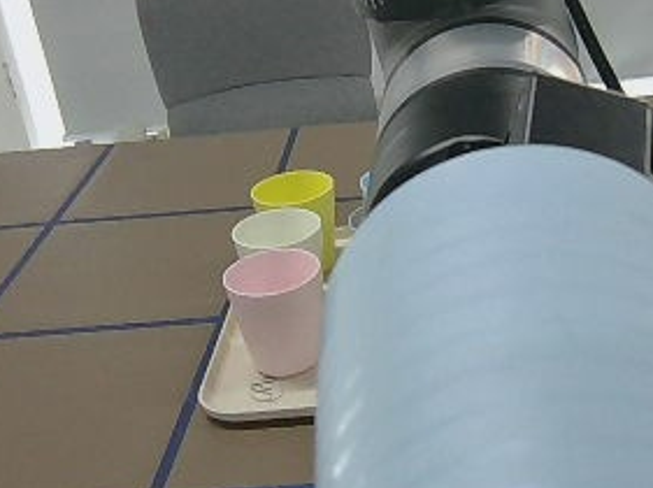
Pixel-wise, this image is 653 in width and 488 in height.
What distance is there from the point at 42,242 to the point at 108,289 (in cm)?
15.4

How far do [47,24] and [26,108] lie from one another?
0.222 m

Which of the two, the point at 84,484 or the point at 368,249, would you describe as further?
the point at 84,484

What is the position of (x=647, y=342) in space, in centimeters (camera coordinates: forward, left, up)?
(14.0, -4.3, -1.3)

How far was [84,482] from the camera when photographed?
80.2cm

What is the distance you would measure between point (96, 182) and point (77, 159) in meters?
0.089

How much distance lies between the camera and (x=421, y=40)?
0.357 meters

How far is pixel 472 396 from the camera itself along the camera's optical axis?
13.6cm

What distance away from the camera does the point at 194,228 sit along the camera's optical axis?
1159 millimetres

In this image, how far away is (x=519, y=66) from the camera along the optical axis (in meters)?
0.312

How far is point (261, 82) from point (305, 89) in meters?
0.089

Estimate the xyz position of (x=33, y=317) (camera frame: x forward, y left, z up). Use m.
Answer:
(1.042, 0.267, -0.067)

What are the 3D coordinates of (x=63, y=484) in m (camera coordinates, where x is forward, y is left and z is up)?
(0.803, 0.185, -0.171)

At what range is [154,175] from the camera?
131.2 cm

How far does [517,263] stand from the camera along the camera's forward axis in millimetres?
152

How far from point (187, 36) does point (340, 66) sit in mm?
294

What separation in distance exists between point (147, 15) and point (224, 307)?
1.248 m

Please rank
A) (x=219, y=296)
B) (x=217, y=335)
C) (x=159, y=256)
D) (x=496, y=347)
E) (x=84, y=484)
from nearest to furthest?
(x=496, y=347)
(x=84, y=484)
(x=217, y=335)
(x=219, y=296)
(x=159, y=256)

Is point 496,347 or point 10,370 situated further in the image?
point 10,370

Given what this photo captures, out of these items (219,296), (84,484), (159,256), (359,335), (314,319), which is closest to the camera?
(359,335)

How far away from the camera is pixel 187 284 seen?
1053 mm

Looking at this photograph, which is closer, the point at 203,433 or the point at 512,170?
the point at 512,170

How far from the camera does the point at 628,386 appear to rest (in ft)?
0.437
